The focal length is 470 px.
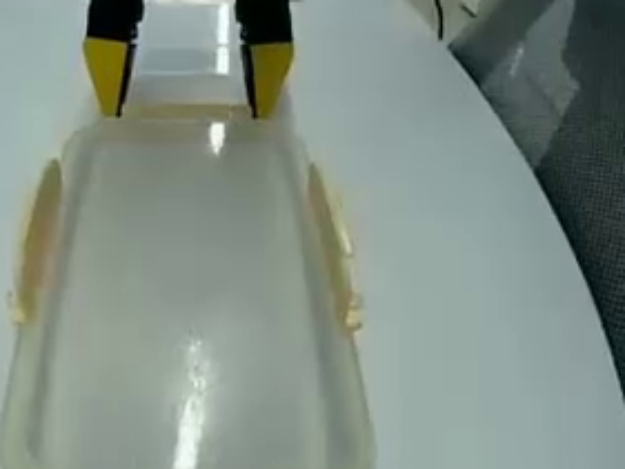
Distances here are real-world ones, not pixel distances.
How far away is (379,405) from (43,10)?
1.273 feet

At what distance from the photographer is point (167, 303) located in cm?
14.4

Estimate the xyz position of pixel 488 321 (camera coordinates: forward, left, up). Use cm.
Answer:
(18.5, -7.5, -3.3)

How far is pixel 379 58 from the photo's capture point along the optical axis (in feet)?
1.096

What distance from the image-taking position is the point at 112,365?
125 mm

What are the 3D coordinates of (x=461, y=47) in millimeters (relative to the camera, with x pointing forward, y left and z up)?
(394, -144, 171)

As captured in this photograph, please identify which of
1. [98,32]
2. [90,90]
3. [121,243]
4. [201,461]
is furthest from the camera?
[90,90]

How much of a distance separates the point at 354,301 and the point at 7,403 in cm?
12.0

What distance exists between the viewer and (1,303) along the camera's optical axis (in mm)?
138

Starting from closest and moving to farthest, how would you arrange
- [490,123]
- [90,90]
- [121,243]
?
[121,243] → [90,90] → [490,123]

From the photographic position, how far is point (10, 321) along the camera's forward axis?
0.438 ft

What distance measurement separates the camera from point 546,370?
0.176 m

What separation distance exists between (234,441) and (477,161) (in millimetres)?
215

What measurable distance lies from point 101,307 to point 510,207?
21.1cm

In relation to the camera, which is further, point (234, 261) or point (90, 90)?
point (90, 90)

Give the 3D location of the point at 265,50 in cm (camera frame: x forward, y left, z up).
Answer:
(20.1, 1.7, 8.4)

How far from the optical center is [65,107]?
0.728ft

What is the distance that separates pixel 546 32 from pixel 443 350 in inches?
12.09

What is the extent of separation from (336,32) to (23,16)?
25.5 cm

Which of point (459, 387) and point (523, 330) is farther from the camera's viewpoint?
point (523, 330)

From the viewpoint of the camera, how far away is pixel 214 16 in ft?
1.101

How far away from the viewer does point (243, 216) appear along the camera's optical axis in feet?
0.580

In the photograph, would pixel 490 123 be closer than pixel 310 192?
No
